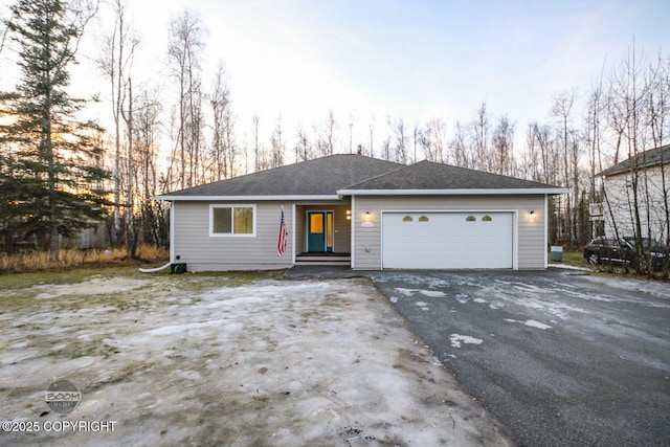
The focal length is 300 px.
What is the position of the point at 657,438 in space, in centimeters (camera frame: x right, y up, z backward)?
(200, -133, -184)

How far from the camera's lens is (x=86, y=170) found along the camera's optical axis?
11289mm

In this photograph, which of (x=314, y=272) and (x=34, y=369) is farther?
(x=314, y=272)

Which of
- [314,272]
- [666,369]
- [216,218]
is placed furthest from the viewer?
[216,218]

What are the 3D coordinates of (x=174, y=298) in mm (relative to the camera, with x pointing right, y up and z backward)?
(-3185, -1494, -5902)

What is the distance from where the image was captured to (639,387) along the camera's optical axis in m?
2.46

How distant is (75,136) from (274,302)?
11.6 meters

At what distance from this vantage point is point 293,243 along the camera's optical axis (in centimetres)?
1013

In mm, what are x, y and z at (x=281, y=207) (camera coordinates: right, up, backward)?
(-1822, 531, -10062)

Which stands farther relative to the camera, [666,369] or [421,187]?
[421,187]

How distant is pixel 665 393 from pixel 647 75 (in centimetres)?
967

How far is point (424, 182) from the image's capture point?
9297 mm

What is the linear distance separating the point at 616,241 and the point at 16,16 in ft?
72.5

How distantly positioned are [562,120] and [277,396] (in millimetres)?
23696

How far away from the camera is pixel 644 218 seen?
12148 mm

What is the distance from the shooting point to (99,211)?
454 inches

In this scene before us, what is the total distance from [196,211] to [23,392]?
8.25m

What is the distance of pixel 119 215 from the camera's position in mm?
14055

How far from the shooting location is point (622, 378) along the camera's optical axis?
2.63m

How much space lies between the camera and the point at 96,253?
476 inches

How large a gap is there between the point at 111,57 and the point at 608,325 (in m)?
19.2

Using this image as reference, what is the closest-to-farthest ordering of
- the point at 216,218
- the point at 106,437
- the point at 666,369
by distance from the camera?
1. the point at 106,437
2. the point at 666,369
3. the point at 216,218
